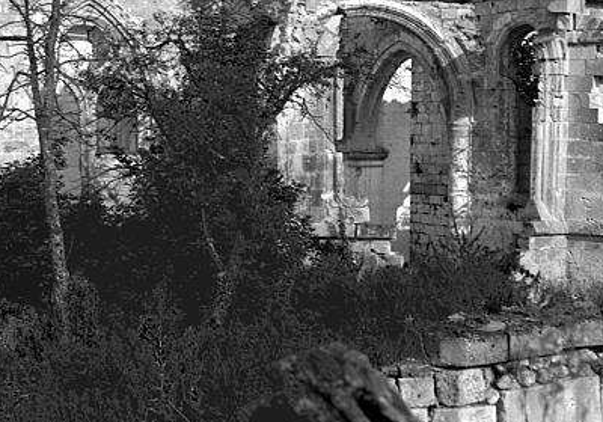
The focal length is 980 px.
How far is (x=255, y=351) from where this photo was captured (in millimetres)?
7558

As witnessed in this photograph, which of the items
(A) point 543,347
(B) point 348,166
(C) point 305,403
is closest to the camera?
(C) point 305,403

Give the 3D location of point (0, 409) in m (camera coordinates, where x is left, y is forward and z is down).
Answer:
(2.04, 6.75, 1.34)

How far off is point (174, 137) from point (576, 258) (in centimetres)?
648

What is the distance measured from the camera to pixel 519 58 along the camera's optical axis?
1517 centimetres

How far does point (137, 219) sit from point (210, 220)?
3.20ft

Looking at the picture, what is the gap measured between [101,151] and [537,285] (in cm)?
522

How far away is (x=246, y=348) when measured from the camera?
7.70 m

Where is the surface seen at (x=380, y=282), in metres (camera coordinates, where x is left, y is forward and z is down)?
(-0.87, 10.75, 0.78)

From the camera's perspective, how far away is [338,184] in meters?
13.9

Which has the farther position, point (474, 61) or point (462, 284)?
point (474, 61)

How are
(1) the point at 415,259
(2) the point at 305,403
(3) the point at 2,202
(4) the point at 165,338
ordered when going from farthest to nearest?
(1) the point at 415,259 > (3) the point at 2,202 > (4) the point at 165,338 > (2) the point at 305,403

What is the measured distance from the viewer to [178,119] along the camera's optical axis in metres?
9.46

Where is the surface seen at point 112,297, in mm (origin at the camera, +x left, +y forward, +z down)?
(1791, 9339, 818)

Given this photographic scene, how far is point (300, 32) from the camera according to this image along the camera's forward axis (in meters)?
13.3

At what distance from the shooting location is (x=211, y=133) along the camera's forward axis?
31.2 ft

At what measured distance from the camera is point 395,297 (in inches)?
405

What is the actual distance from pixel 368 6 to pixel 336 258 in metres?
4.53

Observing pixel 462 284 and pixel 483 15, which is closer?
pixel 462 284

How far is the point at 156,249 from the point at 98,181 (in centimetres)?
406

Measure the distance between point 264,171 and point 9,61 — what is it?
158 inches

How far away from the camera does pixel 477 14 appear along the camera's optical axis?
15.5m

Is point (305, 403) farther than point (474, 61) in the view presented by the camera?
No
